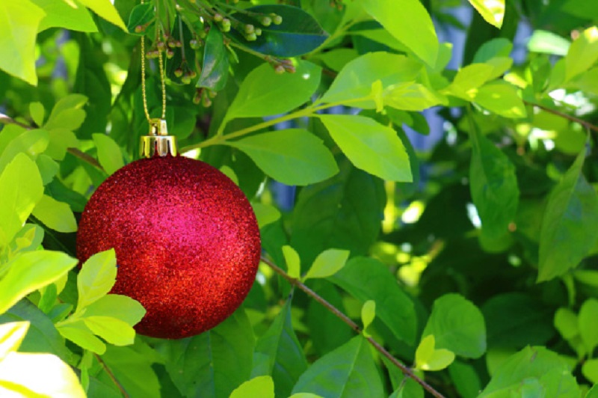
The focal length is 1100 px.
Operator: Would you mind estimating how wide the green leaf at (492, 186) is? [centimetres] A rough figure will do. Digits only.
Robot: 2
Operator: closer to camera: the green leaf at (492, 186) or the christmas ball ornament at (174, 241)?
Robot: christmas ball ornament
Operator: What's the range from the camera to the gold ornament cap? [centimetres] A rough figure will do. Digits only.
Robot: 37
Operator: Looking at the picture, what's the actual width of the christmas ball ornament at (174, 241)? [centimetres] A rough figure will do. Digits only.
Robot: 6
